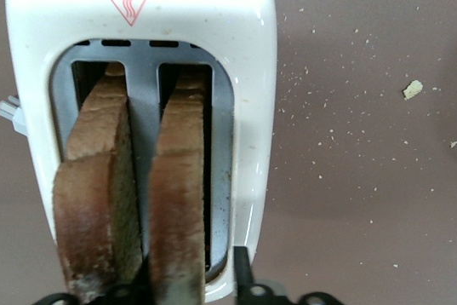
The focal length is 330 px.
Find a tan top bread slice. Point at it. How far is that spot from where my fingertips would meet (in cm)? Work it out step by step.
Where the fingertips would meet: pixel (198, 264), depth ≈ 16.4 cm
Tan top bread slice: pixel (177, 229), depth ≈ 11.1 cm
Ahead = object depth - fingertip depth = 11.1 - 16.4 = -5.3 cm
Right of the fingertips ≈ -0.4 cm
Down from the fingertips ≈ -3.2 cm
Distance = √(ahead² + right² + down²) = √((-5.3)² + (-0.4)² + (-3.2)²) = 6.2 cm
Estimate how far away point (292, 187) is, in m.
0.36
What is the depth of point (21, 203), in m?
0.38
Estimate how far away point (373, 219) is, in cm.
37.9
